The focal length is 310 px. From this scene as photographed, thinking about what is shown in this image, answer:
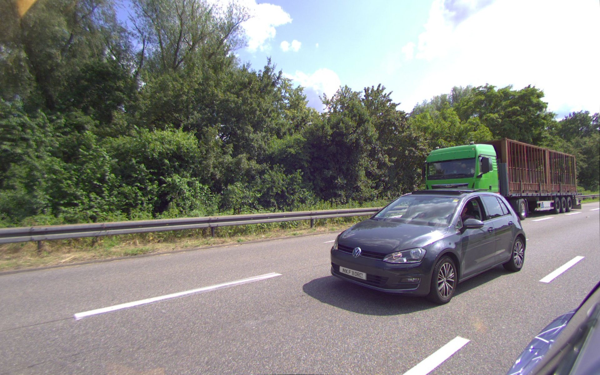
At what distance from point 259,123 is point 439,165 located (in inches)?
472

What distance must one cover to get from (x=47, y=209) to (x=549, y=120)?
48.1 meters

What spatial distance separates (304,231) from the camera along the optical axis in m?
11.1

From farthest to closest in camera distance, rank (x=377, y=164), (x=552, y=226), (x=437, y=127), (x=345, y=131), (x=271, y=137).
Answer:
1. (x=437, y=127)
2. (x=377, y=164)
3. (x=271, y=137)
4. (x=345, y=131)
5. (x=552, y=226)

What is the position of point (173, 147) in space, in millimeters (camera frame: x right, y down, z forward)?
(-4866, -1393, 12377)

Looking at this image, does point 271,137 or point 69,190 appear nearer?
point 69,190

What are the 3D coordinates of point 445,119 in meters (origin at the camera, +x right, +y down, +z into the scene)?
(13.95, -5.73, 28.88)

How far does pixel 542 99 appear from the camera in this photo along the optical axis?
117 feet

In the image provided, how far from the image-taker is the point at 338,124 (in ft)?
56.2

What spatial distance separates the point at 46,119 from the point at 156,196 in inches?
447

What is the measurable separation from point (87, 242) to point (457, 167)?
1532 centimetres

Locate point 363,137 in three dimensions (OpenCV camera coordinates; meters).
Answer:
(3.79, -2.50, 17.48)

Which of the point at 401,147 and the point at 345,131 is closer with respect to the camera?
the point at 345,131

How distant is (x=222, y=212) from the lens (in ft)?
37.0

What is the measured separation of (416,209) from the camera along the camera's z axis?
20.5ft

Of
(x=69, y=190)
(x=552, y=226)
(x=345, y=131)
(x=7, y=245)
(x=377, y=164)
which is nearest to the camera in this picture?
(x=7, y=245)

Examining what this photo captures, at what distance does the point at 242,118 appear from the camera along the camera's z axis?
17.4 meters

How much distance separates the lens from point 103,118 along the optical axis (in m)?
19.4

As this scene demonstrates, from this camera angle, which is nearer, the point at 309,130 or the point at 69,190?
the point at 69,190

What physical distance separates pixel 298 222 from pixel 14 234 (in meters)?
8.38

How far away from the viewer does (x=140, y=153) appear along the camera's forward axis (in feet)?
38.5

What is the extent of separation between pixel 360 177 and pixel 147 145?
446 inches

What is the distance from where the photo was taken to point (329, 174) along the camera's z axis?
16.2 metres
